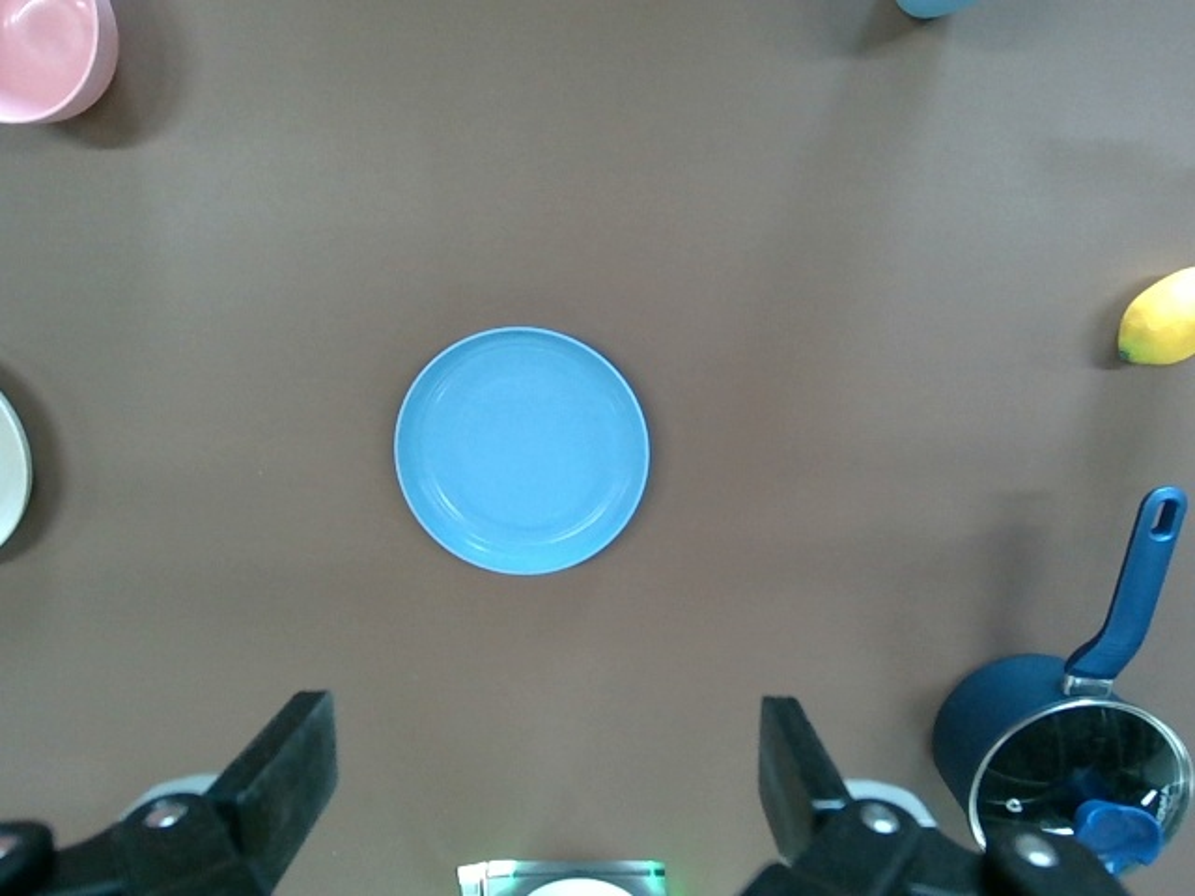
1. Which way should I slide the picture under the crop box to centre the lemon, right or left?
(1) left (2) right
(1)
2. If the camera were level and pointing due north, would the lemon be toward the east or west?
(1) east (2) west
(1)
